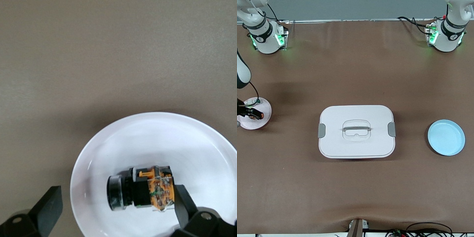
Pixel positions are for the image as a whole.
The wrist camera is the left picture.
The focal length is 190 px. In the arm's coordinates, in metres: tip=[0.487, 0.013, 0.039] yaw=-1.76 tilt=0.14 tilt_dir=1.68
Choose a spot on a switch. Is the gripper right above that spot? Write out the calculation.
Switch: pixel (138, 190)
Going straight down, the gripper lands at: (125, 166)
Error right in the picture ≈ 0.017 m
Error up in the picture ≈ -0.014 m
Picture right, in the arm's axes = (cos(yaw), sin(yaw)) = (cos(-1.76), sin(-1.76)) = (-0.188, -0.982)
Picture up, in the arm's axes = (-sin(yaw), cos(yaw)) = (0.982, -0.188)
Move = error right × picture right + error up × picture up = 0.017 × (-0.188, -0.982) + (-0.014) × (0.982, -0.188) = (-0.017, -0.014) m
Goal = tip + move = (0.487, 0.013) + (-0.017, -0.014) = (0.470, -0.001) m
Distance to move = √((-0.017)² + (-0.014)²) = 0.022 m
Lined up (within 0.02 m)? 0.022 ≥ 0.02, so no
